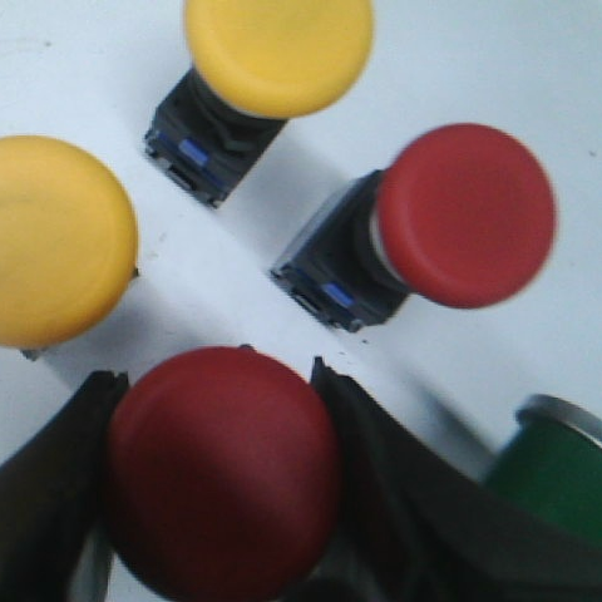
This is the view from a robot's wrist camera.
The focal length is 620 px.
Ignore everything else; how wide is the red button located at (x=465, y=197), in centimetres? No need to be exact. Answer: 4 cm.
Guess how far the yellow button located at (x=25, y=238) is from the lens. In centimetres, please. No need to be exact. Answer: 11 cm.
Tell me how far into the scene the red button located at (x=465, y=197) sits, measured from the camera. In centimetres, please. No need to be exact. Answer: 12 cm.
